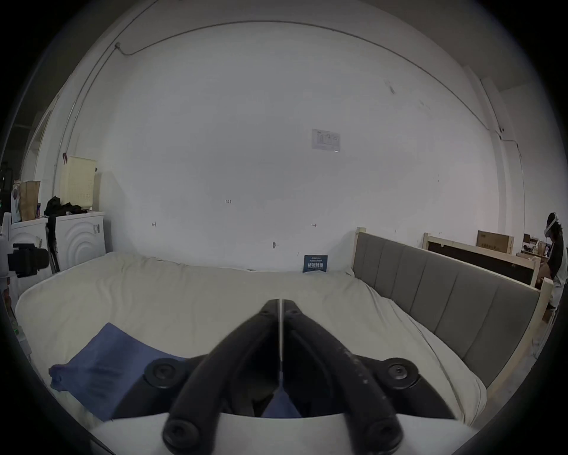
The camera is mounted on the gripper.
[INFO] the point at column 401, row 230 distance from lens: 1223 millimeters.
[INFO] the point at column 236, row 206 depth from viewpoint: 1114 millimeters.
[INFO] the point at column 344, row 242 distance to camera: 1195 millimeters.
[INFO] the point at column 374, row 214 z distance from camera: 1191 millimeters.
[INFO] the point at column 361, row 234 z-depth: 1055 millimeters.
